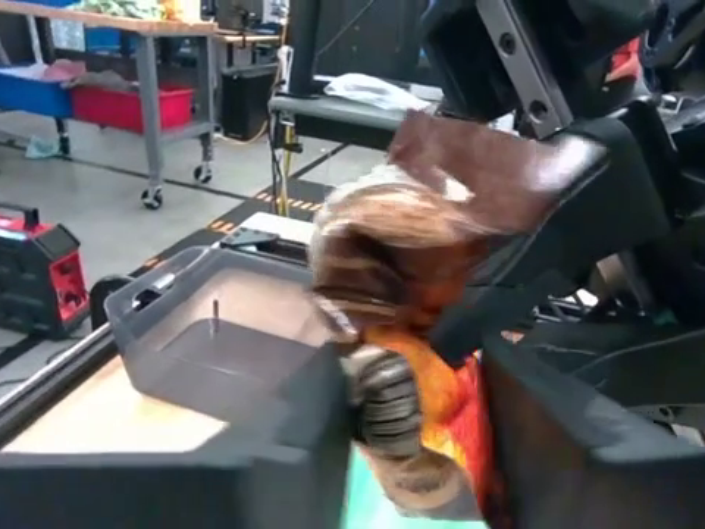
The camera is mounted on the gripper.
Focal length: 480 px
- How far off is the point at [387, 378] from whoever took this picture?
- Approximately 8.7 cm.
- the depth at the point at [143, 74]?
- Approximately 260.8 cm.
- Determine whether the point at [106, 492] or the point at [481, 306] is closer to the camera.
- The point at [106, 492].
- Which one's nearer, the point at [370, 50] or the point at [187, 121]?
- The point at [370, 50].
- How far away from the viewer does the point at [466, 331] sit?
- Approximately 10.2 cm.
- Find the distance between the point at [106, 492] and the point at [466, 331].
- Approximately 7.9 cm.
